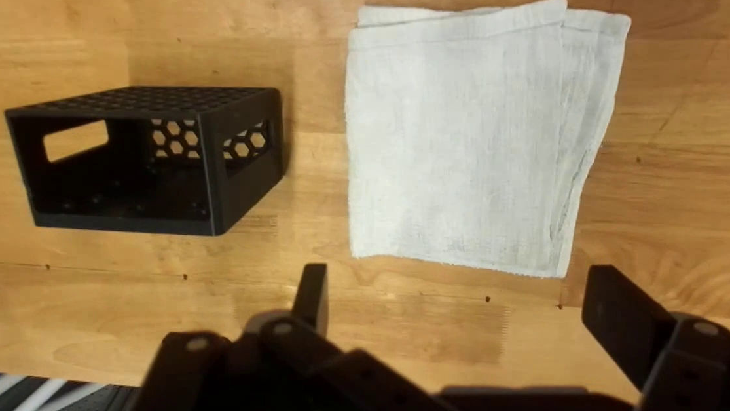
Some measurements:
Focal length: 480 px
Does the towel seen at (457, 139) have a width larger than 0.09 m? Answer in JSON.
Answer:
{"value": true}
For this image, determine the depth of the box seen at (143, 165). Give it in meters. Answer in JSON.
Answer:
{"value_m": 0.423}
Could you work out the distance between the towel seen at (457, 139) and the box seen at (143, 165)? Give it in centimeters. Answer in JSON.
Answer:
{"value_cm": 27.4}
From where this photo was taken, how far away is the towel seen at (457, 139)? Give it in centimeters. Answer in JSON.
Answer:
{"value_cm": 39.6}
